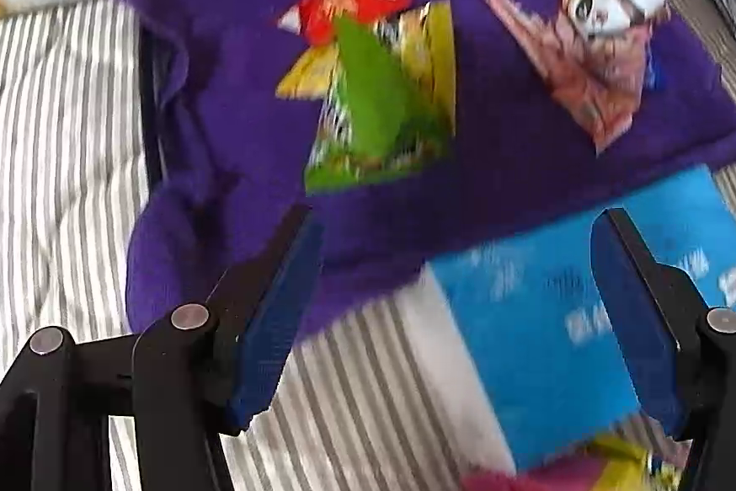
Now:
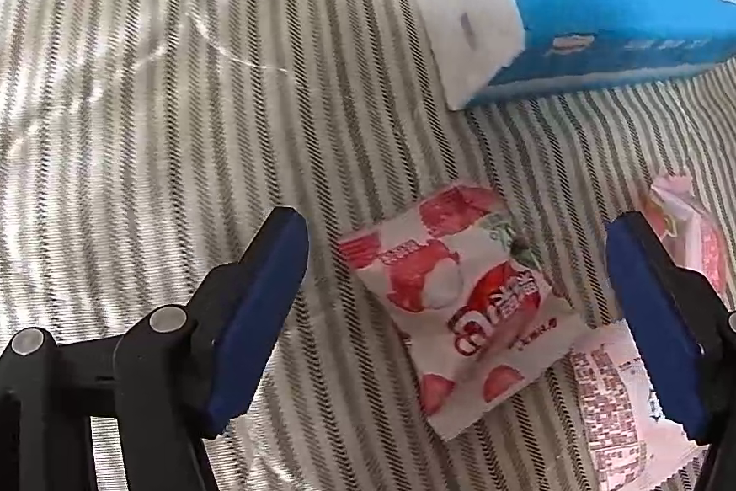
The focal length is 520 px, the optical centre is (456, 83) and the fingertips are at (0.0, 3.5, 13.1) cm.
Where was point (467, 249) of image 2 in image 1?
out of view
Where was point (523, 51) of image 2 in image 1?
[519, 477]
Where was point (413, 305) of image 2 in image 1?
out of view
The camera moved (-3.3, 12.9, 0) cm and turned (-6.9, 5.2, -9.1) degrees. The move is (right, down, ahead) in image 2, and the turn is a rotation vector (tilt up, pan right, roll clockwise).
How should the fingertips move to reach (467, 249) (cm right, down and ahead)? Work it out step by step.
In image 1: out of view, so can't triangulate
Depth ≈ 15.0 cm
Right of the camera ≈ 0.3 cm
Down from the camera ≈ 5.0 cm
Offset = (right, down, depth) - fingertips = (0.3, 5.0, 15.0) - (0.0, 3.5, 13.1) = (0.3, 1.5, 1.9) cm
Between the fingers? no
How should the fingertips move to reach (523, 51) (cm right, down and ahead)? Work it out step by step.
In image 1: (519, 477)
Lens distortion: too large to triangulate
Depth ≈ 15.8 cm
Right of the camera = (x - centre x) * depth / focal length = (523 - 456) * 15.8 / 520 = 2.0 cm
Down from the camera = (y - centre y) * depth / focal length = (51 - 83) * 15.8 / 520 = -1.0 cm
Offset = (right, down, depth) - fingertips = (2.0, -1.0, 15.8) - (0.0, 3.5, 13.1) = (2.0, -4.5, 2.7) cm
Between the fingers? no
